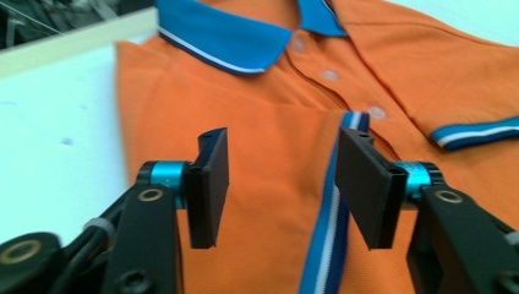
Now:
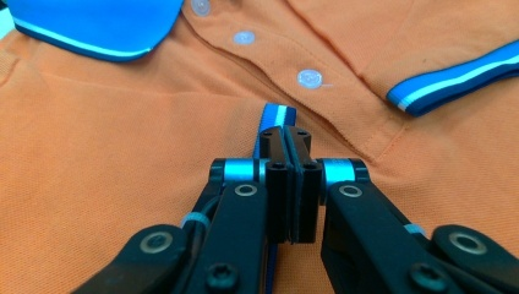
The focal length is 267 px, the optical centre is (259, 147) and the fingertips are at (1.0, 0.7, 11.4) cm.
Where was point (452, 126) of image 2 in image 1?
[472, 164]
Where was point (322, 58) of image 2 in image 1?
[385, 100]
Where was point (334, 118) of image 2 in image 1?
[393, 142]
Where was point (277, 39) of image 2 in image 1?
[354, 81]
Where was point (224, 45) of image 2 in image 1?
[315, 78]
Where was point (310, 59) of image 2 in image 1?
[377, 99]
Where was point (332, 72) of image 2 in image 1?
[392, 112]
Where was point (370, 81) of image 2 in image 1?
[418, 122]
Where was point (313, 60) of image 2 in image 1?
[379, 101]
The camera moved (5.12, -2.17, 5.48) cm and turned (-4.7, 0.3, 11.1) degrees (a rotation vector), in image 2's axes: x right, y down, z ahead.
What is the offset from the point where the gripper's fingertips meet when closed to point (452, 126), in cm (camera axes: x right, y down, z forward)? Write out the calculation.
In image 1: (472, 164)
Lens distortion: small
With the camera's turn undone = (472, 164) rotated by (4.7, -0.3, -11.1) degrees = (468, 101)
Shift in y = 101 - 126 = -25 px
Pixels from centre = 101 - 147 = -46 px
Depth = (focal length * move down - pixels from centre * move ahead) / shift = (267 * (-2.17) - (-46) * 5.48) / (-25) = (-579.39 - (-252.08)) / (-25) = -327.31 / (-25) = 13.1 cm
Right of the camera = (x - centre x) * depth / focal length = (452 - 259) * 13.1 / 267 = 9.5 cm
Down from the camera = (y - centre y) * depth / focal length = (126 - 147) * 13.1 / 267 = -1.0 cm
Offset = (right, down, depth) - fingertips = (9.5, -1.0, 13.1) - (1.0, 0.7, 11.4) = (8.5, -1.7, 1.7) cm
Is that point where the fingertips would close? no
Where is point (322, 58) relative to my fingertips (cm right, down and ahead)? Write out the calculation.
In image 1: (385, 100)
Lens distortion: small
With the camera's turn undone = (385, 100) rotated by (4.7, -0.3, -11.1) degrees = (372, 53)
Shift in x = 372 - 322 = 50 px
Pixels from centre = 372 - 259 = 113 px
Depth = (focal length * move right - pixels from centre * move ahead) / shift = (267 * 5.12 - 113 * 5.48) / 50 = (1367.04 - 619.24) / 50 = 747.8 / 50 = 15.0 cm
Right of the camera = (x - centre x) * depth / focal length = (322 - 259) * 15.0 / 267 = 3.5 cm
Down from the camera = (y - centre y) * depth / focal length = (58 - 147) * 15.0 / 267 = -5.0 cm
Offset = (right, down, depth) - fingertips = (3.5, -5.0, 15.0) - (1.0, 0.7, 11.4) = (2.5, -5.7, 3.6) cm
Is that point where the fingertips would close? no
